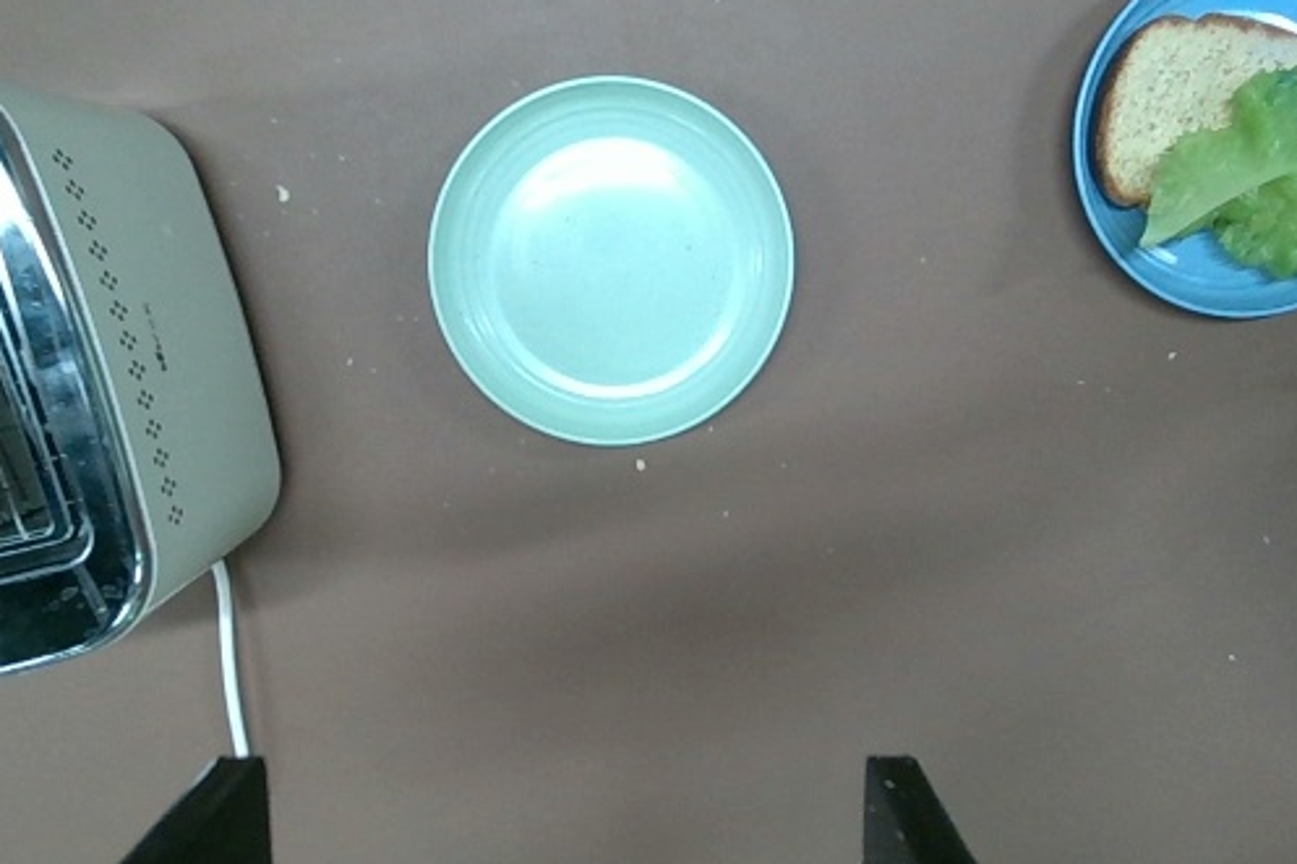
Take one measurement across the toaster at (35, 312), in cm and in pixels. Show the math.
Physical span ≈ 24.1 cm
Edges: (35, 92), (35, 664)
Span in the image = 664 - 92 = 572 px
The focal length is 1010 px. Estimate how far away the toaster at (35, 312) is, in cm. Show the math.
Depth = focal length * physical span / span in the image = 1010 * 24.1 / 572 = 42.6 cm
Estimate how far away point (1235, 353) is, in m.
0.581
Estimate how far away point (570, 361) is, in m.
0.575
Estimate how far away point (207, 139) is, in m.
0.562
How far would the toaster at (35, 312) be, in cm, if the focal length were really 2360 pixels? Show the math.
Depth = focal length * physical span / span in the image = 2360 * 24.1 / 572 = 99.4 cm
